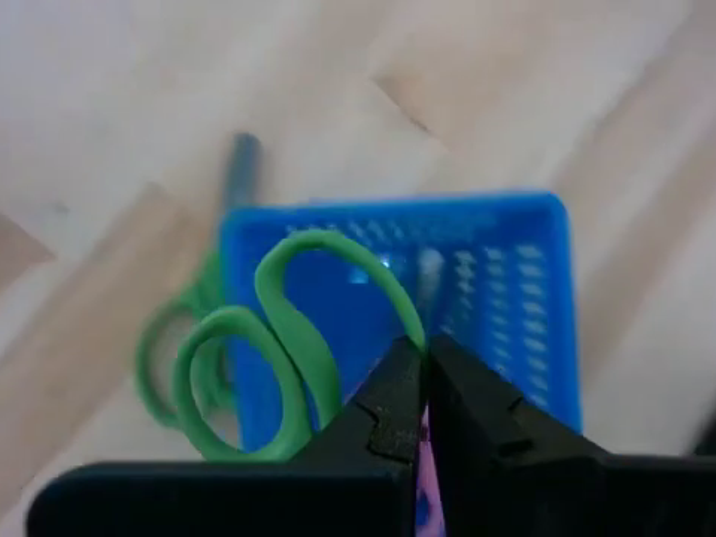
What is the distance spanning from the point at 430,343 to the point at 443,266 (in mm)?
103

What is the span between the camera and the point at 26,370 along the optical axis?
20.2 centimetres

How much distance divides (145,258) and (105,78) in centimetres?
7.6

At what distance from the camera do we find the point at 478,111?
0.716ft

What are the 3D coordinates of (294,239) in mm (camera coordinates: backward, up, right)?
(-121, 7, -16)

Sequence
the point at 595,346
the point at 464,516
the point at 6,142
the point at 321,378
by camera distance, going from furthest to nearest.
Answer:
1. the point at 595,346
2. the point at 6,142
3. the point at 321,378
4. the point at 464,516

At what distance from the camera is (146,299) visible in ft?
0.675

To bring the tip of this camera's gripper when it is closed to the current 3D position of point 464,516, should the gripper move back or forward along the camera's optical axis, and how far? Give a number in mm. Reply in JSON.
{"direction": "back", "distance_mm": 40}

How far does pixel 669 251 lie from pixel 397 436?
22.3cm

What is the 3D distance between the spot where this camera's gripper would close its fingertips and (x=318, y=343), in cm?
2.6

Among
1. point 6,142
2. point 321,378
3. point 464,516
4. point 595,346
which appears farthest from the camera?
point 595,346

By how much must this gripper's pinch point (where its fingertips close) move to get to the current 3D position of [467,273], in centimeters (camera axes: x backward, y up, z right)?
(-9.1, 1.8, 3.2)

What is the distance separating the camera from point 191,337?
0.125 m

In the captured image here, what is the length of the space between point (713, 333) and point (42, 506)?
280mm

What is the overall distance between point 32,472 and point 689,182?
1.064 feet

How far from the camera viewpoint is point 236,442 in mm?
209

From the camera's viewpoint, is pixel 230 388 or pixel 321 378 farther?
pixel 230 388

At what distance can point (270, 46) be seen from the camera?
20.9cm

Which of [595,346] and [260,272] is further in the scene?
[595,346]

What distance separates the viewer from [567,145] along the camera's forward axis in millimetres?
223

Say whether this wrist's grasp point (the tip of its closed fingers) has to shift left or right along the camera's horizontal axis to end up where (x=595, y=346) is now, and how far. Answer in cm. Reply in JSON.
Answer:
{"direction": "right", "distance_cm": 10.0}

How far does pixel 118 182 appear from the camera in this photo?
20.4cm

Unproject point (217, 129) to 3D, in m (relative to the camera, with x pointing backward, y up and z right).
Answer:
(-0.207, 0.059, -0.060)

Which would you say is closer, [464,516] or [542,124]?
[464,516]

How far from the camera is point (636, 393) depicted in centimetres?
22.8

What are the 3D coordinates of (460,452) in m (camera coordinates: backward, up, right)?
(-0.071, -0.027, 0.015)

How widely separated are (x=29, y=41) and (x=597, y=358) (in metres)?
0.284
